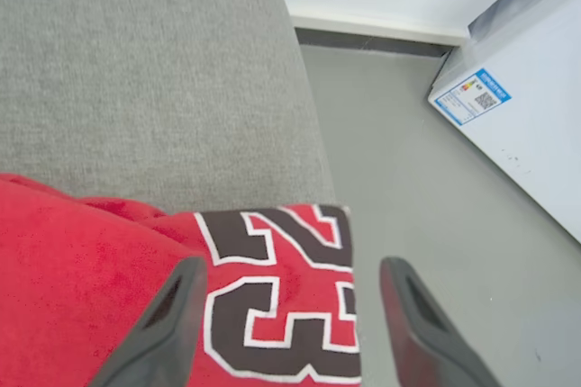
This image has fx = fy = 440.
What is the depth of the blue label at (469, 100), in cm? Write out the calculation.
Real size ≈ 9.7 cm
Opposite edges: (448, 115), (497, 82)
Apparent size = √((497 − 448)² + (115 − 82)²) = 59 px
Distance from the camera = focal length × real size ÷ apparent size = 440 × 9.7 ÷ 59 = 72.3 cm
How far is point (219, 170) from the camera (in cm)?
21.8
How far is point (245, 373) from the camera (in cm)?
15.6
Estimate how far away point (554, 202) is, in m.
0.823
